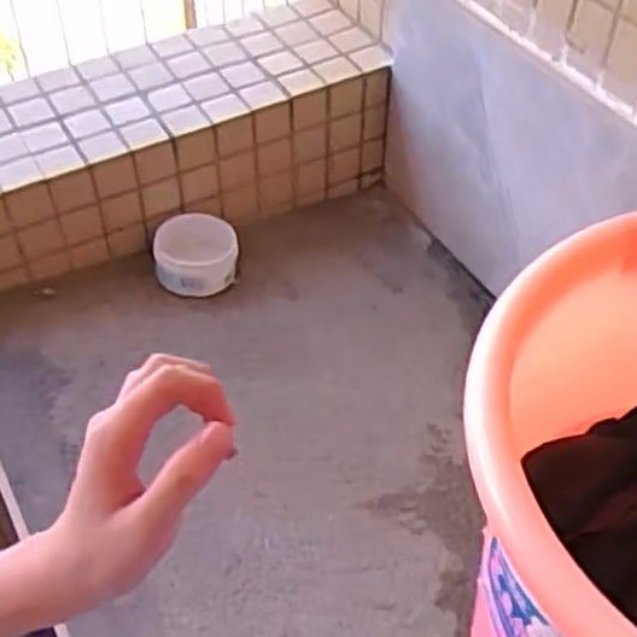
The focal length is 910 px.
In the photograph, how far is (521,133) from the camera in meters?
1.006

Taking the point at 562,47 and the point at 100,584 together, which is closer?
the point at 100,584

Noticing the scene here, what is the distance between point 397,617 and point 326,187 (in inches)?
24.64

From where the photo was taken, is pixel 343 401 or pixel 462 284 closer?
pixel 343 401

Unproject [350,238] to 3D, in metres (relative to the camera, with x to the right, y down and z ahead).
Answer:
(0.041, -0.104, 1.196)

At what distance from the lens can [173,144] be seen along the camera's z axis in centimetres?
106.8

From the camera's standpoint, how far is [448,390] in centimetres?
101.0

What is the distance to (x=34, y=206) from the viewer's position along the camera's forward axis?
40.10 inches

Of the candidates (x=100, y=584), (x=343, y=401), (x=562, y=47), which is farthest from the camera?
(x=343, y=401)

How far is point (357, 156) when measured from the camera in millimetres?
1231

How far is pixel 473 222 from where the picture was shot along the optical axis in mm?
1176

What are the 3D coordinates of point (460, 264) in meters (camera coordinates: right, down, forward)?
(0.180, -0.068, 1.181)

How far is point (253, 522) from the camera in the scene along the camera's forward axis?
85.8 cm

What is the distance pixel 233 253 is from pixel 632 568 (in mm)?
628

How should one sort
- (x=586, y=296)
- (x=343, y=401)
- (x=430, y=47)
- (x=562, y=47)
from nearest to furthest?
(x=586, y=296) < (x=562, y=47) < (x=343, y=401) < (x=430, y=47)

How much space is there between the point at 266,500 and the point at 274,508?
12 mm

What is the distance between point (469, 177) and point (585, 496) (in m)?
0.610

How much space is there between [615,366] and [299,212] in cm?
64.8

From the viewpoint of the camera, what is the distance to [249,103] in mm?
1114

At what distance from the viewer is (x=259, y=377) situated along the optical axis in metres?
0.997

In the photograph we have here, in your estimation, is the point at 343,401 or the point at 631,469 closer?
the point at 631,469

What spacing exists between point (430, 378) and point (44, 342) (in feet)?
1.436

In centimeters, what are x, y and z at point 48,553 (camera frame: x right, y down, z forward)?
(-11.5, 10.0, 38.1)
